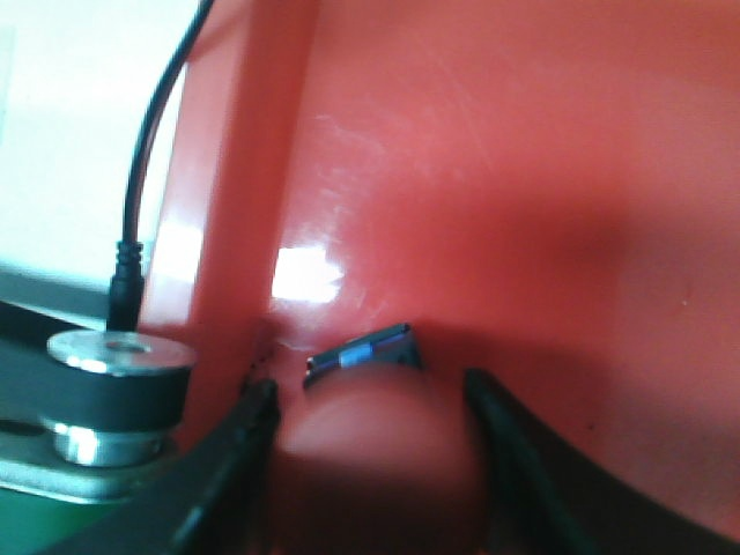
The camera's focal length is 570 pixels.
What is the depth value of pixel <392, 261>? That's 0.17 m.
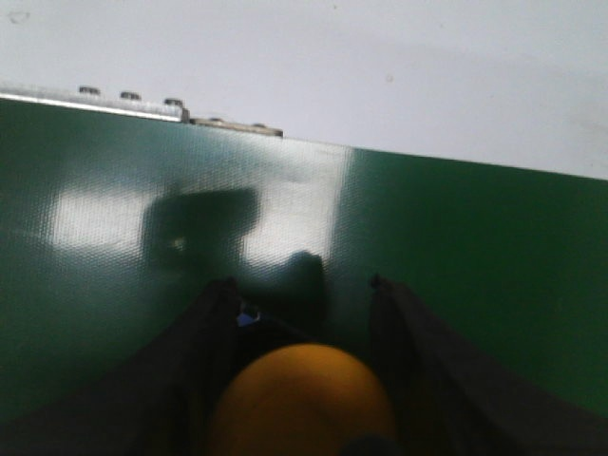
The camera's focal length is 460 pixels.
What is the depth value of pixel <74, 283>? That's 0.15 m.
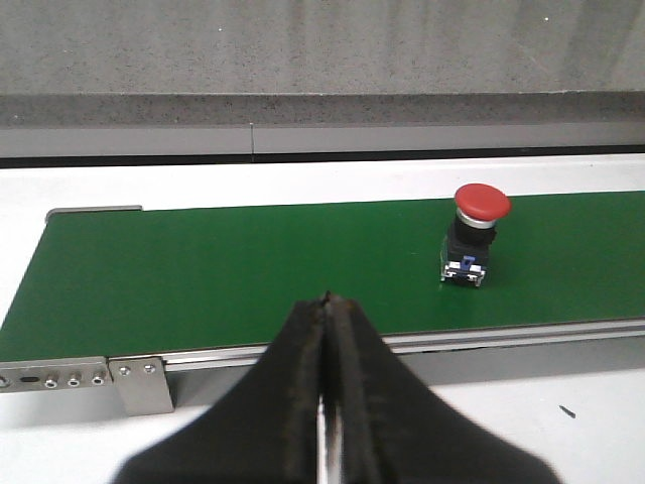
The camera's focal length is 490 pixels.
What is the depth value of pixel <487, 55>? That's 0.66 m.
